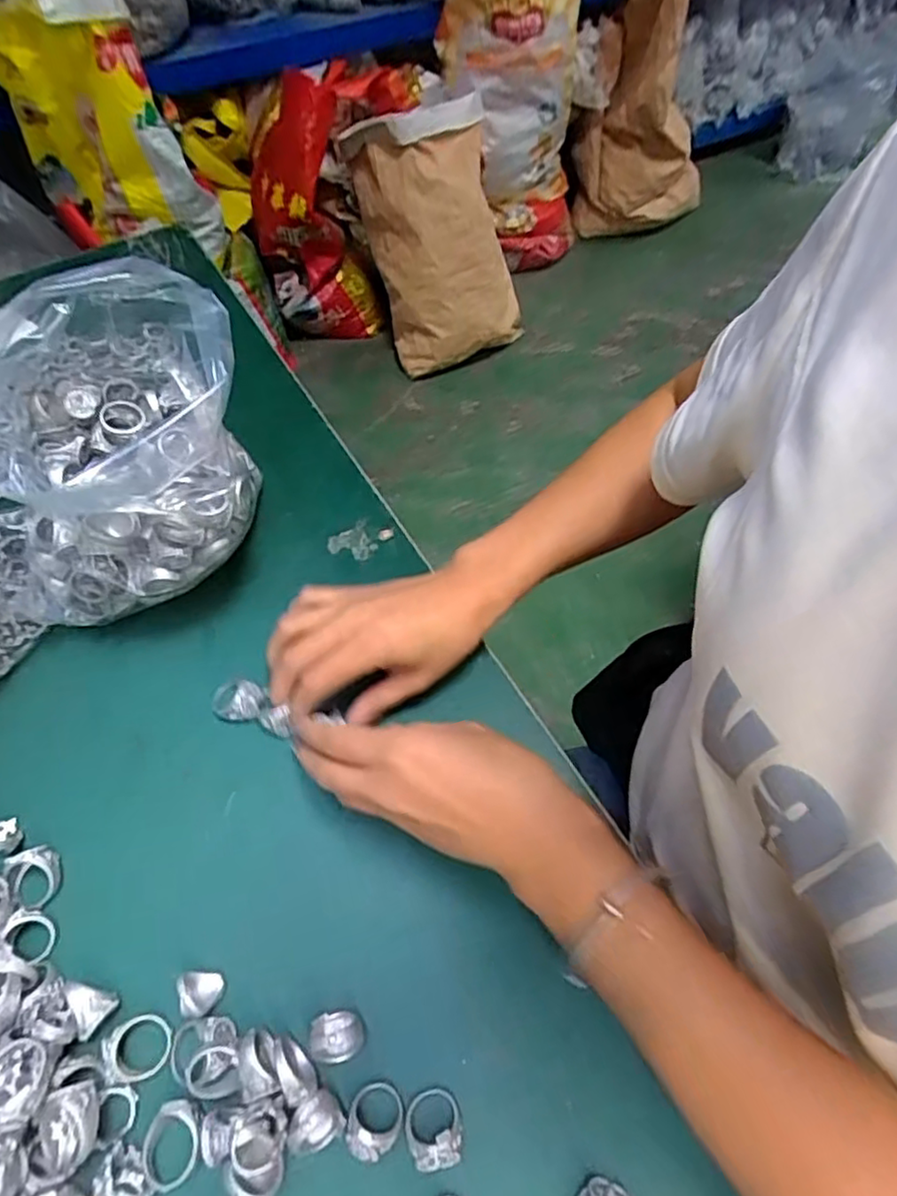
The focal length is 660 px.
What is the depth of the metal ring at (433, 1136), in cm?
28.8
